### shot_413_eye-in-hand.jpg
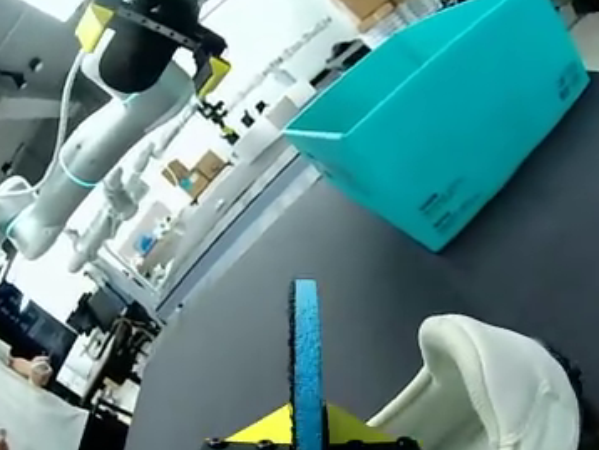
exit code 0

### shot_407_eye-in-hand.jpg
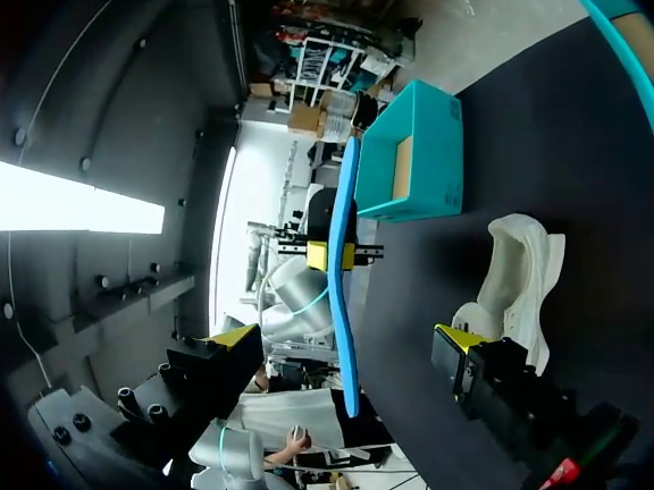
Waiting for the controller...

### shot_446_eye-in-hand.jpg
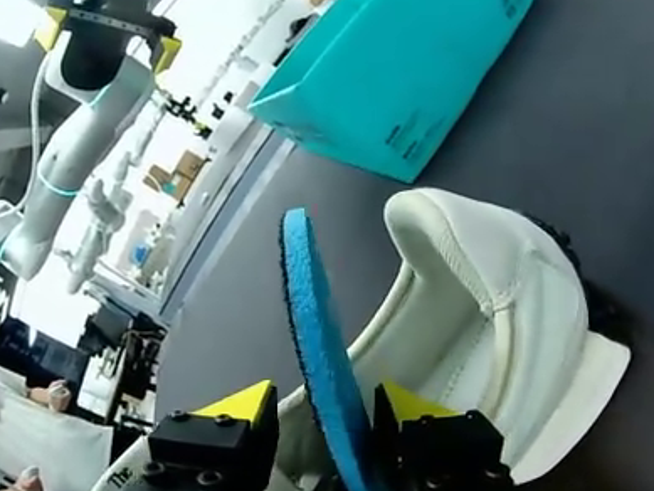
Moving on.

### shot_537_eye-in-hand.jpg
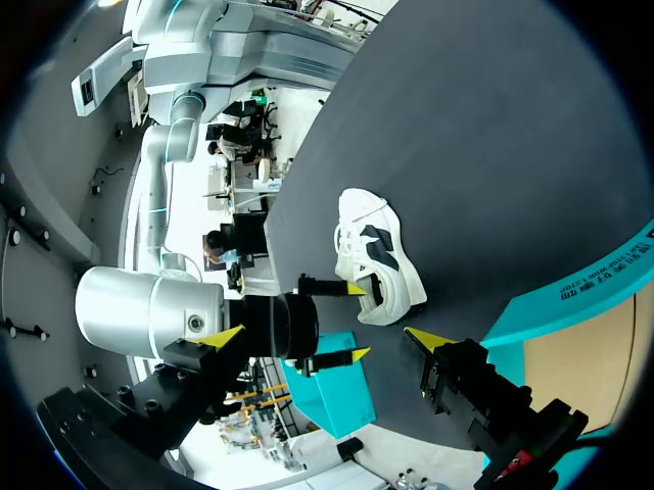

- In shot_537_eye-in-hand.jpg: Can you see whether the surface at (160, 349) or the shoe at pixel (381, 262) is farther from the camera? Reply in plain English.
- Measured from the camera, the farther of the surface at (160, 349) and the shoe at pixel (381, 262) is the shoe at pixel (381, 262).
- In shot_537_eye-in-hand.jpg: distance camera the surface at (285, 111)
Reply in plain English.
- Along the camera's viewing axis, the surface at (285, 111) is 2.96 m out.
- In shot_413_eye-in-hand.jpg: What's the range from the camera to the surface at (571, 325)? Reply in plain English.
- Seen from the camera, the surface at (571, 325) lies at a depth of 0.16 m.
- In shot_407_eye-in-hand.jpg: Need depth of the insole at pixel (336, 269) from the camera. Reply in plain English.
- The photo places the insole at pixel (336, 269) at a depth of 0.18 m.
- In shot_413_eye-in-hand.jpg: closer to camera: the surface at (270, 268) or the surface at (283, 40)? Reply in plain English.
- Of the surface at (270, 268) and the surface at (283, 40), the camera is closer to the surface at (270, 268).
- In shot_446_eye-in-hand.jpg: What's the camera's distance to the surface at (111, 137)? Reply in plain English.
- The surface at (111, 137) appears at a camera distance of 0.47 m.
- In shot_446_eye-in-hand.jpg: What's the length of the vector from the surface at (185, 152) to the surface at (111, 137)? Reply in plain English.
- The actual distance between the surface at (185, 152) and the surface at (111, 137) is close to 4.08 m.
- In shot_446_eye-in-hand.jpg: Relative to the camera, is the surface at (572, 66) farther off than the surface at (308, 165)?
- No.
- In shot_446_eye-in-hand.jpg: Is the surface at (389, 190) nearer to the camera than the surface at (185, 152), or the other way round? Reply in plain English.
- Checking the surface at (185, 152) against the surface at (389, 190), the one with less depth is the surface at (389, 190).
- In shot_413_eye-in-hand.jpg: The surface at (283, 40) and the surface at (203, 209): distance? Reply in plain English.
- In the real scene, the surface at (283, 40) and the surface at (203, 209) are separated by 3.13 m, point to point.
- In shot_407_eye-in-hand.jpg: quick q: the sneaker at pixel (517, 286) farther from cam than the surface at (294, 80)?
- No.
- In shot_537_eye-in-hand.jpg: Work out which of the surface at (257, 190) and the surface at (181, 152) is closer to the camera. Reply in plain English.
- Measured from the camera, the closer of the surface at (257, 190) and the surface at (181, 152) is the surface at (181, 152).
